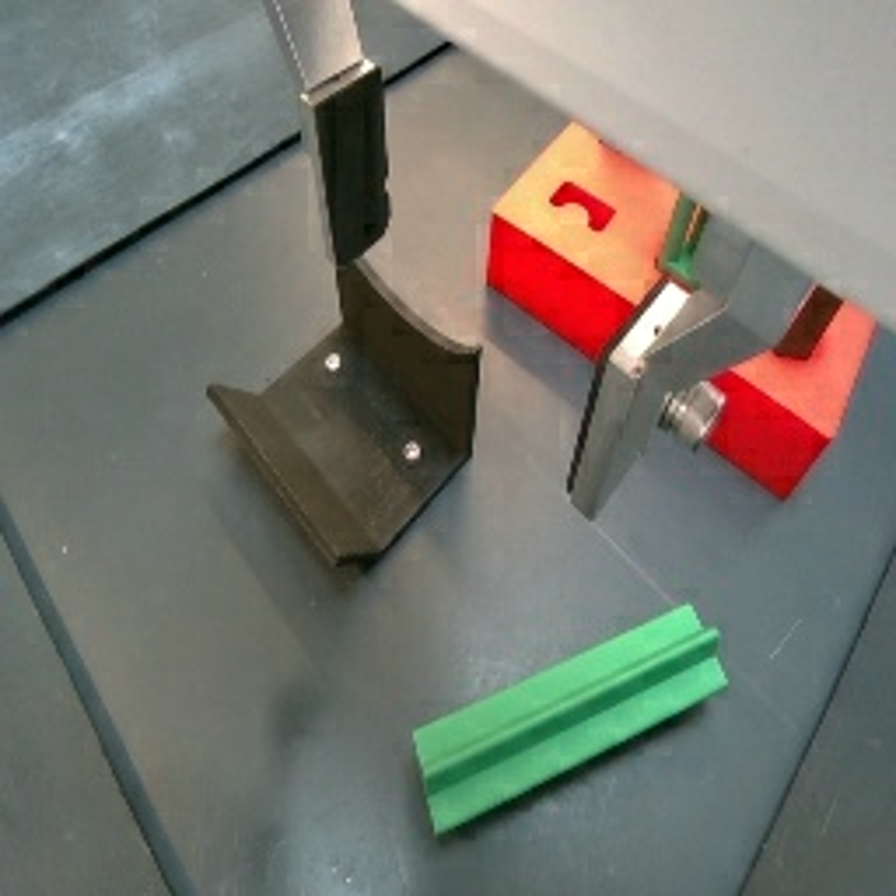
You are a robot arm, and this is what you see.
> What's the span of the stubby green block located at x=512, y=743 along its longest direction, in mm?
148 millimetres
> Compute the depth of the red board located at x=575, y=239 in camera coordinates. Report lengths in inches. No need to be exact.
14 inches
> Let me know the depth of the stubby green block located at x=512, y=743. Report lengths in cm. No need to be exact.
24 centimetres
